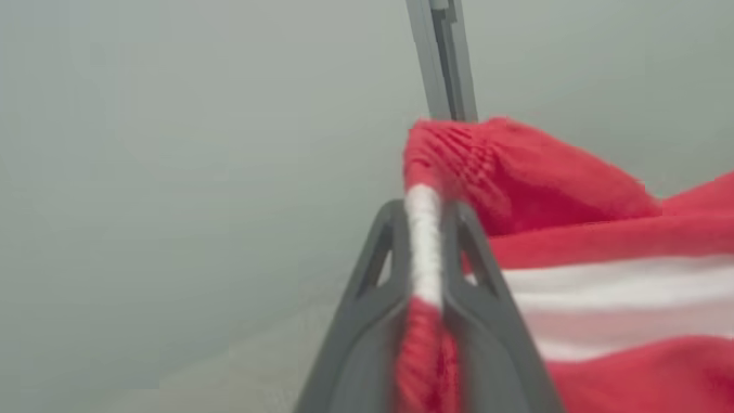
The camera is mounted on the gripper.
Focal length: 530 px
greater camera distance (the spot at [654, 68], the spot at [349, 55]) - the spot at [654, 68]
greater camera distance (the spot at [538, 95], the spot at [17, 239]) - the spot at [538, 95]
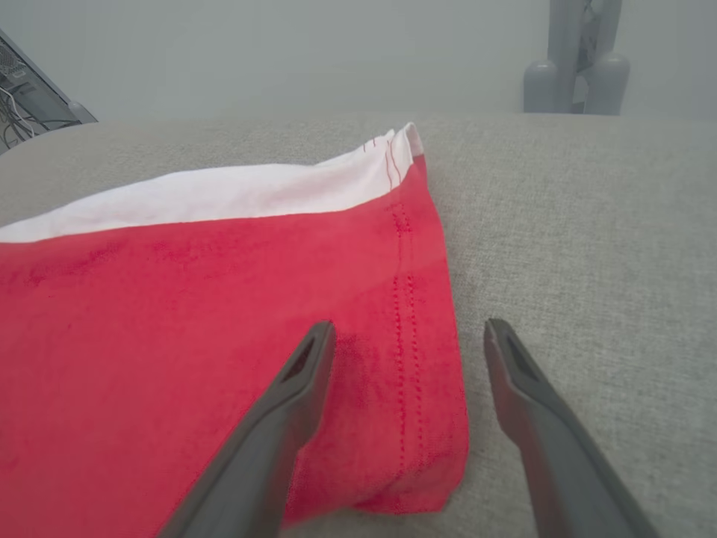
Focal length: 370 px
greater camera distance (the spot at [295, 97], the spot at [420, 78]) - the spot at [295, 97]
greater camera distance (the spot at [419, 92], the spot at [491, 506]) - the spot at [419, 92]
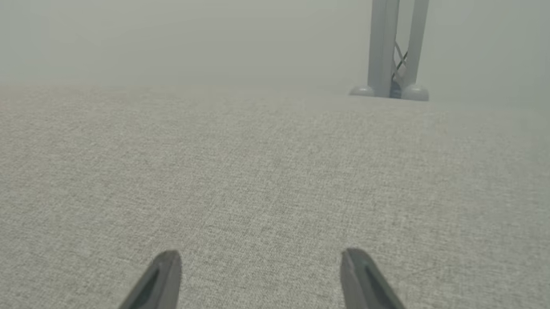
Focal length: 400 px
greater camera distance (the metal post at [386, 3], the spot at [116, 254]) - the metal post at [386, 3]
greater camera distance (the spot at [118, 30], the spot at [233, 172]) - the spot at [118, 30]
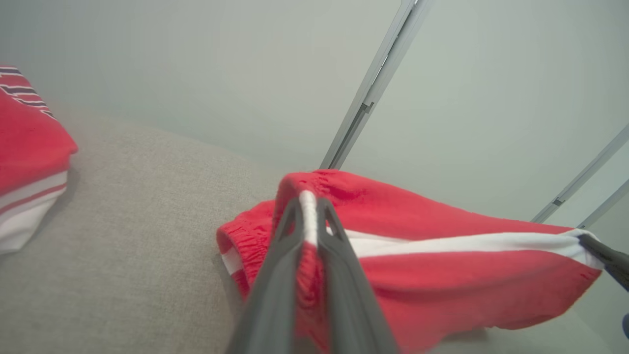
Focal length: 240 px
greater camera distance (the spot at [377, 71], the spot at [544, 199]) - the spot at [544, 199]
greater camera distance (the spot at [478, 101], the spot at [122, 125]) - the spot at [478, 101]
